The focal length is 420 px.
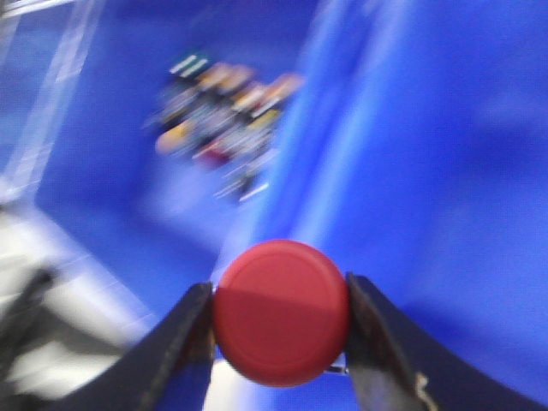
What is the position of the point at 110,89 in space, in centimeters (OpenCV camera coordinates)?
(-23.5, -15.2, 59.8)

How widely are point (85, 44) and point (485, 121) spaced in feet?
1.617

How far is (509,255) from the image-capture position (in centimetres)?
31.9

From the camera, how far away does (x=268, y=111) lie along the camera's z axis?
475 mm

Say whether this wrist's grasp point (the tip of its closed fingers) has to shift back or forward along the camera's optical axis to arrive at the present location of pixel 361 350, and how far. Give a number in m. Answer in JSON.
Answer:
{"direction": "back", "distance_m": 0.017}

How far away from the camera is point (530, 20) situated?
0.310m

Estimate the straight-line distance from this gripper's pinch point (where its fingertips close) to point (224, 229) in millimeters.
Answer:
397

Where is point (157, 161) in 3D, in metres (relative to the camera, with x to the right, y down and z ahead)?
(-0.180, -0.053, 0.633)

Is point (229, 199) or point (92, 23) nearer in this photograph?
point (229, 199)

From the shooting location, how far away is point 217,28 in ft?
1.840

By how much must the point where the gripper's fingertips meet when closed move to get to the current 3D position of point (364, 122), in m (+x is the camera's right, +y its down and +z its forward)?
(0.048, -0.073, 0.116)

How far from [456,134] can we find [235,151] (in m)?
0.255

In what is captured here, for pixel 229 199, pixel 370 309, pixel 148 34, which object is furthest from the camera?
pixel 148 34

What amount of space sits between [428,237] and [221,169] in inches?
11.09

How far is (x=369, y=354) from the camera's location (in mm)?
93

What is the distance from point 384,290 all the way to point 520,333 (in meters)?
0.101

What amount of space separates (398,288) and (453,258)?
0.171ft

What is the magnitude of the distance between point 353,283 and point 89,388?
64 mm

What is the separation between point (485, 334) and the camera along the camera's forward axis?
1.034ft

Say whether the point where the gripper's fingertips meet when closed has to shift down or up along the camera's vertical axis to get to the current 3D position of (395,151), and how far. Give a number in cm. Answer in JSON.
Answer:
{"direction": "up", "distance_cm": 6.0}

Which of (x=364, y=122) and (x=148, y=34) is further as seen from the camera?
(x=148, y=34)

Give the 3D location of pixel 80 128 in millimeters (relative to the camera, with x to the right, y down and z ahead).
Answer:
(-271, -94, 583)

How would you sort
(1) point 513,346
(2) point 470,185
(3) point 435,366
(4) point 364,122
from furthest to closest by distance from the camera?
(2) point 470,185
(1) point 513,346
(4) point 364,122
(3) point 435,366

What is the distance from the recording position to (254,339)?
10.5 cm

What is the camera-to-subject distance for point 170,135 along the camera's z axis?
0.585 m

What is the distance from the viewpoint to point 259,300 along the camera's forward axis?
10.9 cm
